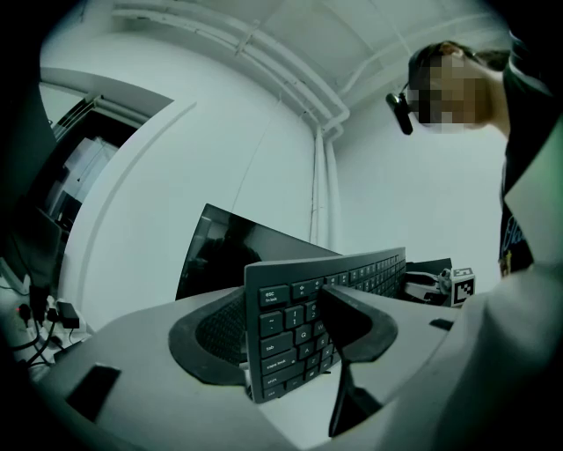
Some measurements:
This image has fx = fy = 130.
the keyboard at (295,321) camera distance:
7cm
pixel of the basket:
no basket visible
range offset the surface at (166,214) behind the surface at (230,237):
8cm
